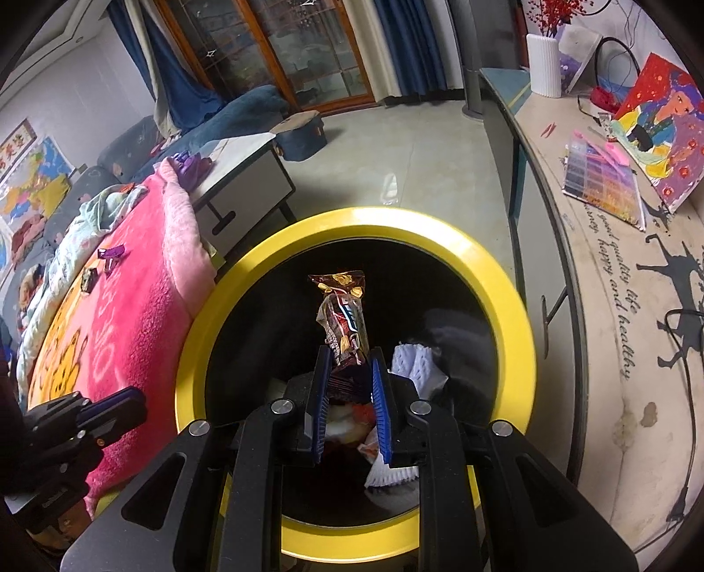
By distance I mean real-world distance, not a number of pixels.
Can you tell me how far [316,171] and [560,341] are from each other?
4.565 ft

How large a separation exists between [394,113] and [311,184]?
2.971 feet

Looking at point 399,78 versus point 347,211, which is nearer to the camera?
point 347,211

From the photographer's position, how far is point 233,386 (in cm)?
23.3

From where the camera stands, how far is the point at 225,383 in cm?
22.4

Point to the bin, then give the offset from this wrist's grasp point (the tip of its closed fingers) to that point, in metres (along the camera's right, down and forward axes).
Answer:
(505, 290), offset (0.096, -0.036, 0.020)

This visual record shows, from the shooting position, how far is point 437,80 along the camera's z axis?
1.365 meters

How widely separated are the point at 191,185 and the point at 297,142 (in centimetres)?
90.1

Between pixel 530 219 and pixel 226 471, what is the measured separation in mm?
573

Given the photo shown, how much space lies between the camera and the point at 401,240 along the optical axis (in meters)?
0.219

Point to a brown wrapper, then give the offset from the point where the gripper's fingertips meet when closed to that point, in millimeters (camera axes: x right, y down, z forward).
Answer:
[344,320], offset (-3, -22, -5)

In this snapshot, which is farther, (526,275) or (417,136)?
(417,136)

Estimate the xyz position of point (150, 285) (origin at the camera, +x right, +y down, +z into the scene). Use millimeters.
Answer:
(-181, -3, 197)

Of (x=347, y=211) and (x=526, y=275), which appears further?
(x=526, y=275)

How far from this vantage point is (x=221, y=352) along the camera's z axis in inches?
9.08

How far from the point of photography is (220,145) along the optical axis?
3.163 feet

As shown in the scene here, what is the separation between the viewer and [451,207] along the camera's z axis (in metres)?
0.926

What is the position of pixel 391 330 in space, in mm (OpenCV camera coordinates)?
(51, 51, 322)

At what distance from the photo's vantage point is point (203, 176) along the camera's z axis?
771mm
